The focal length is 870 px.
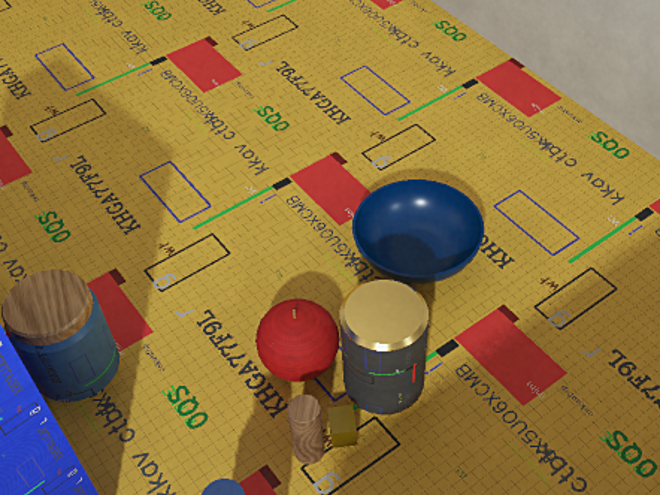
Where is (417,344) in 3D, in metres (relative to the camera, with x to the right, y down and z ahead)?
(0.072, 0.079, 0.710)

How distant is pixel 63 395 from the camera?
790mm

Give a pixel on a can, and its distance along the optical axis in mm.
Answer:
(384,346), 697 mm

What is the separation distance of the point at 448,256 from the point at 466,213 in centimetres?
5.0

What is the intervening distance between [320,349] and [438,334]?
0.435ft

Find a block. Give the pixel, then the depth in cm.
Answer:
(342,426), 74.5 cm

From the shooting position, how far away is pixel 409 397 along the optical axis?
30.09 inches

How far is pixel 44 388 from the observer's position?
78.8 centimetres

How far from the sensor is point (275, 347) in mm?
762

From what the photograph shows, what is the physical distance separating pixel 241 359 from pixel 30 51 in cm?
57.0

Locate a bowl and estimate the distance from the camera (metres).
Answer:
[417,231], 0.916 metres

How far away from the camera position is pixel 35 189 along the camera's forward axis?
0.99 meters

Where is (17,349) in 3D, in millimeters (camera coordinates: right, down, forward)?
(-263, 86, 749)

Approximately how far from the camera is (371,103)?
105.9cm

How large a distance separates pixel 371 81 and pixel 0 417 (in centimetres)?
66.1

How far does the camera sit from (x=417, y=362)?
2.401 ft

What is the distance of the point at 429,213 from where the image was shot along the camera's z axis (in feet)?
3.03
